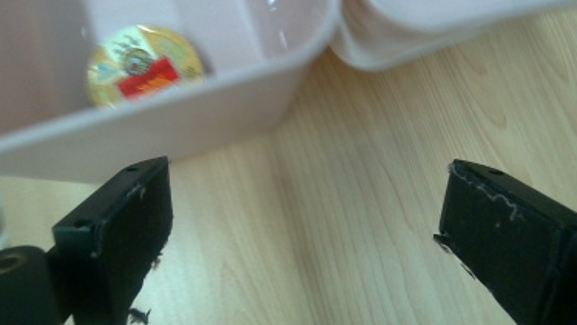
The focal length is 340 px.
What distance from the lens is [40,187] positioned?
0.681 feet

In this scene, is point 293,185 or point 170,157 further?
point 293,185

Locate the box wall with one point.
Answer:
[176, 122]

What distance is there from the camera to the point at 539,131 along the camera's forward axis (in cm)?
25.3

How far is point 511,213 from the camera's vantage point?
74mm

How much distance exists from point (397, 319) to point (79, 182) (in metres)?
0.229

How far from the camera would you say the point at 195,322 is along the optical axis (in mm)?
209

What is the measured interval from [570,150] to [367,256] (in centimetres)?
17.1

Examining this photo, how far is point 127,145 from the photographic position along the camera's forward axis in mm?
150

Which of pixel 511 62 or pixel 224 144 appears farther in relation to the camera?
pixel 511 62

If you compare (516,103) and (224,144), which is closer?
(224,144)

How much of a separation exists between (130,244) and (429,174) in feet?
0.704

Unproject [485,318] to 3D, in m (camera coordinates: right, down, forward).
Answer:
(0.133, 0.106, 0.232)

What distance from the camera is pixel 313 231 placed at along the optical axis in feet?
0.739

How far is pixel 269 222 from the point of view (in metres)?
0.222

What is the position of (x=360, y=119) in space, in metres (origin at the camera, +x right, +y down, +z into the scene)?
(0.050, -0.030, 0.238)

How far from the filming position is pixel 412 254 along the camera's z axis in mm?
231

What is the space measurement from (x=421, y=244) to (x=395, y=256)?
0.067ft
